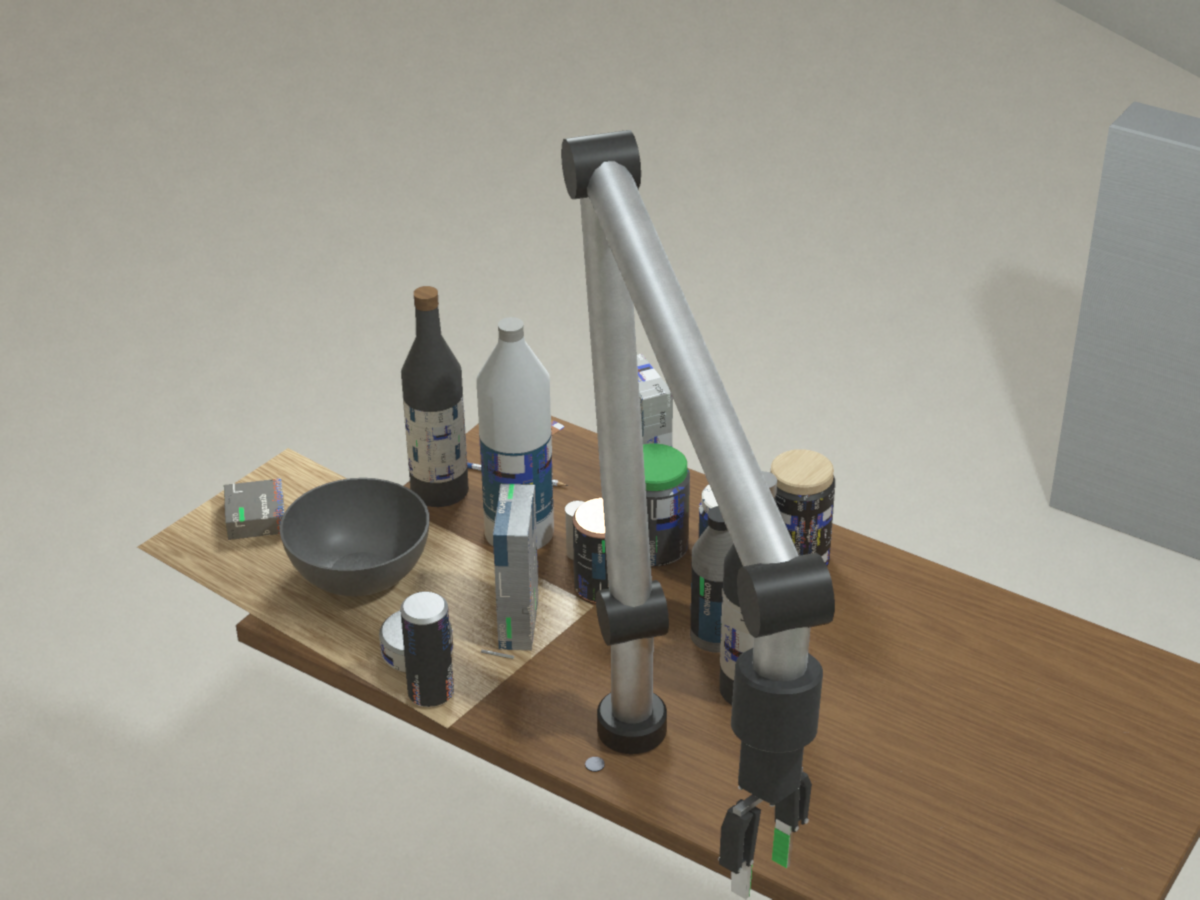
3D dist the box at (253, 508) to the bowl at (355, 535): 0.14 meters.
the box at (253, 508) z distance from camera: 2.53 meters.
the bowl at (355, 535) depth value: 2.51 meters.
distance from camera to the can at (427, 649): 2.22 meters.
